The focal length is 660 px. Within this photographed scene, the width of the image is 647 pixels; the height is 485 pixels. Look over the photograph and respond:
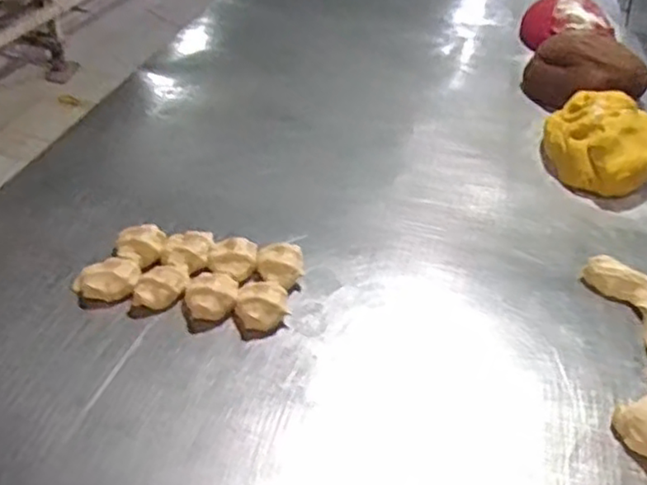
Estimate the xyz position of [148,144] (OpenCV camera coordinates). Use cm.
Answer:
(-26.8, -15.0, 101.3)

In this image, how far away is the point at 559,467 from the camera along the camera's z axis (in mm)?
649

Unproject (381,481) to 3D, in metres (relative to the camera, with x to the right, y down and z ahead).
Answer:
(0.056, 0.229, 0.631)

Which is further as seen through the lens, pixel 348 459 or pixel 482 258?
pixel 482 258

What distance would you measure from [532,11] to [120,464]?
1.368m

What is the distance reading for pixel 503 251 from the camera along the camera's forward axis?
899 mm

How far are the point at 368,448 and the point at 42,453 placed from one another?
12.16 inches

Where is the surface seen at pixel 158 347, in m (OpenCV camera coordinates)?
(-0.182, 0.116, 0.726)

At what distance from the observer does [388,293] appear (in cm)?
81.8

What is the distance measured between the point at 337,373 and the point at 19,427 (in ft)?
1.051

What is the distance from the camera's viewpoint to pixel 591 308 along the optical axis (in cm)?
81.7

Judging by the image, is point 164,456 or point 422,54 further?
point 422,54

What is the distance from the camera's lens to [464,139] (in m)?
1.121

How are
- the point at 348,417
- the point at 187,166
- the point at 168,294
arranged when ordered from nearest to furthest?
1. the point at 348,417
2. the point at 168,294
3. the point at 187,166

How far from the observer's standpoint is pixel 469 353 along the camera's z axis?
757 millimetres

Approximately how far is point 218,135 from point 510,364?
59.7 centimetres

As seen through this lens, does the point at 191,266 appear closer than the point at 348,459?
No

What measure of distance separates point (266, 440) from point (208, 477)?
66mm

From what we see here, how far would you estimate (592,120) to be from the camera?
1.015 metres

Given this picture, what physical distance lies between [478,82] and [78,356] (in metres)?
0.937

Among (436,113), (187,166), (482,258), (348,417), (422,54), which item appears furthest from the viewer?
(422,54)

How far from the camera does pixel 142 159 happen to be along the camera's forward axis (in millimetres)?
974

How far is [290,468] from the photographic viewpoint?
625mm
